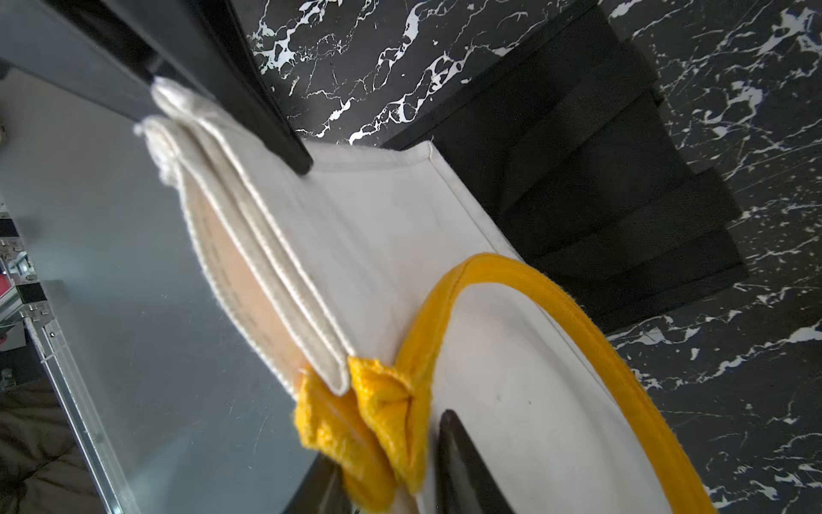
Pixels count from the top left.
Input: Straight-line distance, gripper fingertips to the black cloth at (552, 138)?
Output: 263mm from the fingertips.
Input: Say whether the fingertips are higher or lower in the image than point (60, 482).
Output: In the image, the fingertips appear higher than point (60, 482).
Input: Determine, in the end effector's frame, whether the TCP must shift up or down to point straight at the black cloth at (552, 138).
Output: Go up.
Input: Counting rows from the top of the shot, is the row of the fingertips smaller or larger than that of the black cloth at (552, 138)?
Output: The row number is larger for the fingertips.
